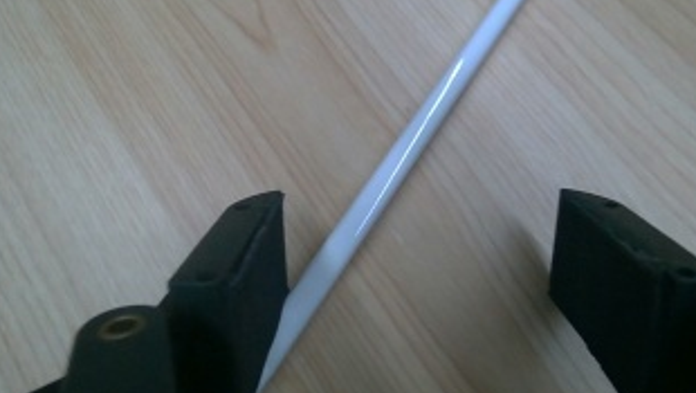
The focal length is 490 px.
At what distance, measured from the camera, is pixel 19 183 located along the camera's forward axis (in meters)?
0.117

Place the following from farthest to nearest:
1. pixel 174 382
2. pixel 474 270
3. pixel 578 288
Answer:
pixel 474 270 → pixel 578 288 → pixel 174 382

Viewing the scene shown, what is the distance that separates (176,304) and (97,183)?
0.214ft

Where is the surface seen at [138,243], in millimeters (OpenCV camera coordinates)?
(-47, 11, 112)

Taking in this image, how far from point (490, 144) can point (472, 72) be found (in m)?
0.020

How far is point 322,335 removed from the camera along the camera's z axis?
0.104m

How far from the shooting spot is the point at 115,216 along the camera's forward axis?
0.374 feet

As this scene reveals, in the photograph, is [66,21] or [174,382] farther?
[66,21]

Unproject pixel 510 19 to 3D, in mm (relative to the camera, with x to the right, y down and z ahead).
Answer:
(42, -46, 124)

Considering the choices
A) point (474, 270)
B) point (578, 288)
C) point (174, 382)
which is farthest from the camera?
point (474, 270)

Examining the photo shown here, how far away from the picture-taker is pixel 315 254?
4.30 inches

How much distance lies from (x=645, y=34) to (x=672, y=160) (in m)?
0.035

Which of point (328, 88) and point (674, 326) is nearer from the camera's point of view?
point (674, 326)

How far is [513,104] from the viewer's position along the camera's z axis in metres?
0.117

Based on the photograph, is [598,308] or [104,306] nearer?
[598,308]

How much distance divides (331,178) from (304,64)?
0.102 feet

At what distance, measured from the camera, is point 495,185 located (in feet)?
0.367

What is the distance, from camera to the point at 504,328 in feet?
0.337

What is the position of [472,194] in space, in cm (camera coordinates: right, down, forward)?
(2.9, -0.1, 11.1)

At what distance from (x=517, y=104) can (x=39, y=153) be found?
4.53 inches

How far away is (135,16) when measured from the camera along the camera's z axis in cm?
12.9

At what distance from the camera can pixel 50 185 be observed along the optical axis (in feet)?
0.383

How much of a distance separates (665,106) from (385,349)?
9.0 centimetres
